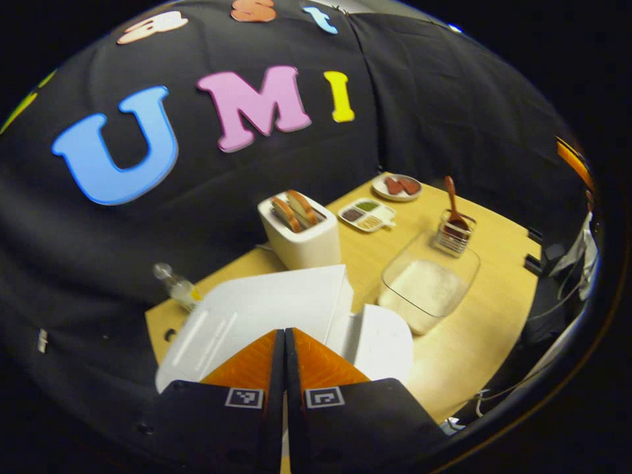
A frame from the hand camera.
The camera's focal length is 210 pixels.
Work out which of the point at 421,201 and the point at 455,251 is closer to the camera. point at 455,251
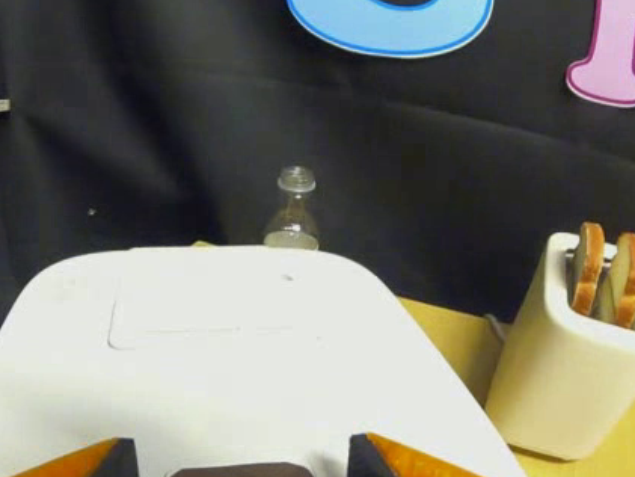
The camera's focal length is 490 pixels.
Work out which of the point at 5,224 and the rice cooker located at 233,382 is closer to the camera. rice cooker located at 233,382
